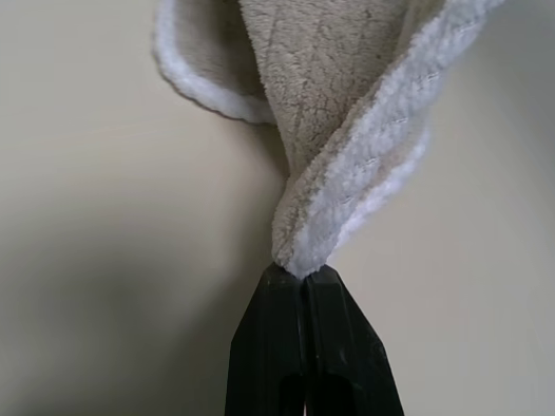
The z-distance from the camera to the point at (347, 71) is 0.12 metres.
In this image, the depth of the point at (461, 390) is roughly 0.15 metres.
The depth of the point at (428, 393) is 0.15 metres.
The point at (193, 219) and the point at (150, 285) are 0.03 metres apart.
